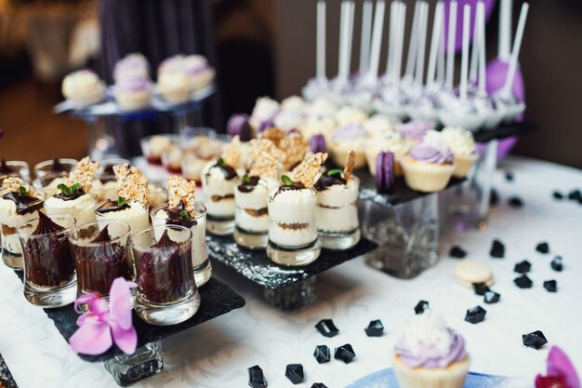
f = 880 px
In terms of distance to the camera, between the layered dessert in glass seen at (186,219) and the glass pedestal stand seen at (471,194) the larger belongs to the glass pedestal stand.
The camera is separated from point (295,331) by 78.1 centimeters.
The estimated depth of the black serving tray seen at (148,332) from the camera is 68.6 centimeters.
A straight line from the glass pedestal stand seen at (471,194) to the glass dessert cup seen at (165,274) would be 47.5 centimeters long.
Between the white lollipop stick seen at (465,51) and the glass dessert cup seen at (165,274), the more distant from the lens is the white lollipop stick.
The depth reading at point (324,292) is 84.8 centimeters.
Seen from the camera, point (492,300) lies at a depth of 82.5 centimeters.
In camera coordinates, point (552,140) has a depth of 124.1 centimeters.
